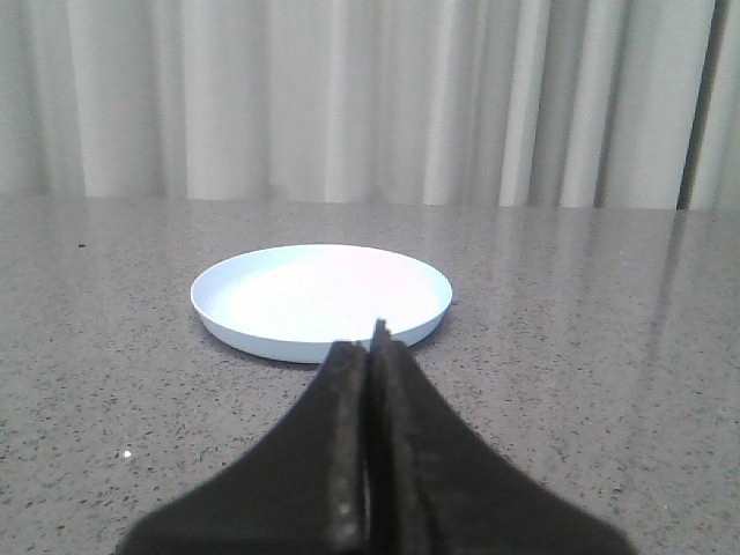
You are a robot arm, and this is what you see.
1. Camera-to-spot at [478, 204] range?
77.8 cm
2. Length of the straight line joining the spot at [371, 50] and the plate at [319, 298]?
39.3 cm
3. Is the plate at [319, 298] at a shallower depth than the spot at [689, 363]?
no
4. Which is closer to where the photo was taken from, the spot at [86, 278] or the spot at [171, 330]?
the spot at [171, 330]
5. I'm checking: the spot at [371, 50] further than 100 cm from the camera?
no
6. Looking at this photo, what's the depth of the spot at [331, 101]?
71.0 cm
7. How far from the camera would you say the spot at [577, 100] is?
73.9 cm
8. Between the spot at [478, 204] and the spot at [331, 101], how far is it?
24.2 cm
